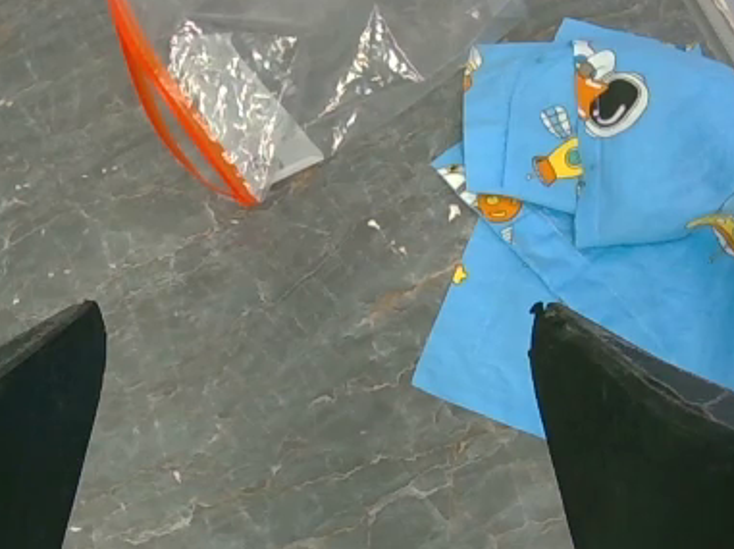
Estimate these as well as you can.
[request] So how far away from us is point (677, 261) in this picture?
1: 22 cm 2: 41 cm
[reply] 2
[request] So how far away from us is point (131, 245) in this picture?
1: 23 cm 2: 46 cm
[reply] 2
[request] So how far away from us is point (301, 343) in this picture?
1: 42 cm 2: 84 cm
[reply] 1
